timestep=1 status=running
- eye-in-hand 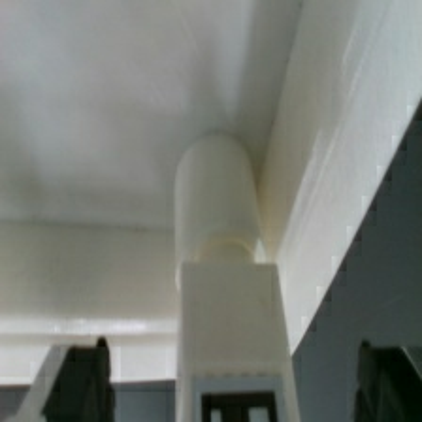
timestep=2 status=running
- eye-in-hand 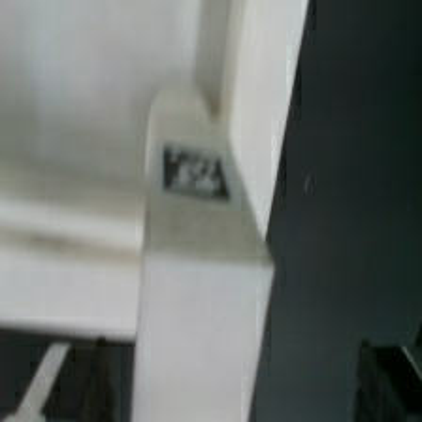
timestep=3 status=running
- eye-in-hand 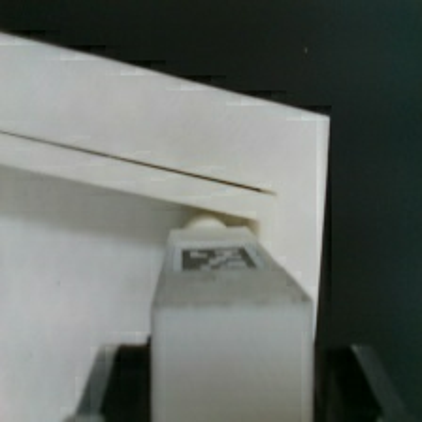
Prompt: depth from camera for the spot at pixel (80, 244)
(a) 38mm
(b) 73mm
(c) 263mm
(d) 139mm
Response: (d) 139mm

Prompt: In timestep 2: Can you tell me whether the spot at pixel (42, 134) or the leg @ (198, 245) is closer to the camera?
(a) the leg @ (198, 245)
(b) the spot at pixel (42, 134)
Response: (a) the leg @ (198, 245)

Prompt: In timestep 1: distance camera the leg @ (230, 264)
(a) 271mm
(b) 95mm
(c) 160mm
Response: (b) 95mm

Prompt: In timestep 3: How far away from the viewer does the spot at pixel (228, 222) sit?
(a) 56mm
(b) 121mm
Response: (b) 121mm

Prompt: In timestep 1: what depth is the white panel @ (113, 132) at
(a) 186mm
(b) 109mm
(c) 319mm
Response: (b) 109mm

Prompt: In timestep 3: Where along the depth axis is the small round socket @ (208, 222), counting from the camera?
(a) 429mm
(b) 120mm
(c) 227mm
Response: (b) 120mm

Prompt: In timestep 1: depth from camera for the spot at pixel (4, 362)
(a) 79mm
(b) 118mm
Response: (b) 118mm

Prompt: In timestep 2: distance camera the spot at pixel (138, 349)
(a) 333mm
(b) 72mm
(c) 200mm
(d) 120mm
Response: (b) 72mm

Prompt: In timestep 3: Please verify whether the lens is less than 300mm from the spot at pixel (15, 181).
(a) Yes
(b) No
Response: (a) Yes

